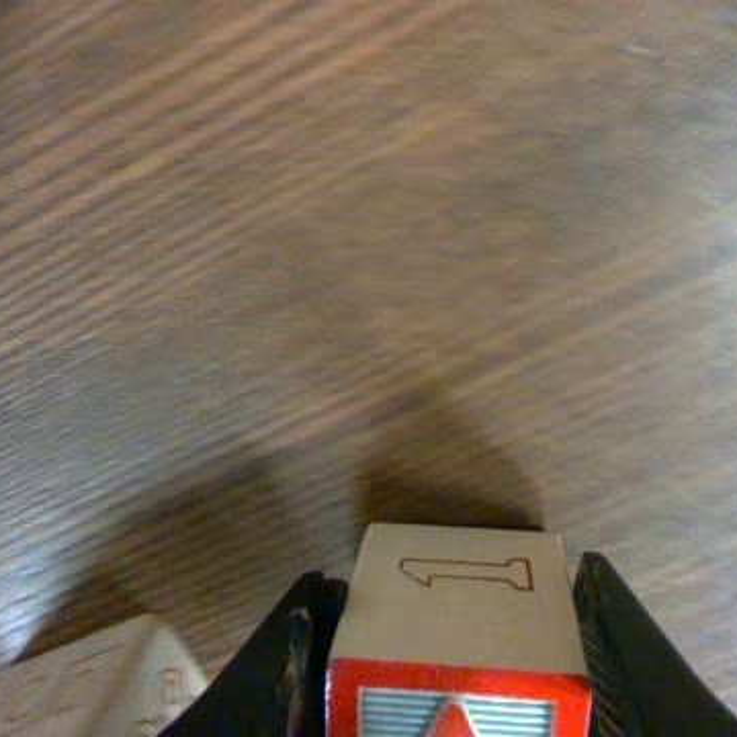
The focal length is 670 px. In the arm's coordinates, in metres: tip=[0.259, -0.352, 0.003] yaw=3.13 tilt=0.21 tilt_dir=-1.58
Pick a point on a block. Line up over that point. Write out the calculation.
Block: pixel (457, 662)
Where the gripper would land: (429, 605)
Gap right in the picture ≈ 0.003 m
Gap up in the picture ≈ 0.005 m (measured in the arm's xy plane; from this camera angle, the point appears below the landing spot)
Picture right, in the arm's axes = (cos(yaw), sin(yaw)) = (cos(3.13), sin(3.13)) = (-1.000, 0.012)
Picture up, in the arm's axes = (-sin(yaw), cos(yaw)) = (-0.012, -1.000)
Move = gap right × picture right + gap up × picture up = 0.003 × (-1.000, 0.012) + 0.005 × (-0.012, -1.000) = (-0.003, -0.005) m
Goal = tip + move = (0.259, -0.352) + (-0.003, -0.005) = (0.256, -0.357) m
Distance to move = √((-0.003)² + (-0.005)²) = 0.006 m
Lined up before the move (within 0.02 m)? 0.006 < 0.02, so yes
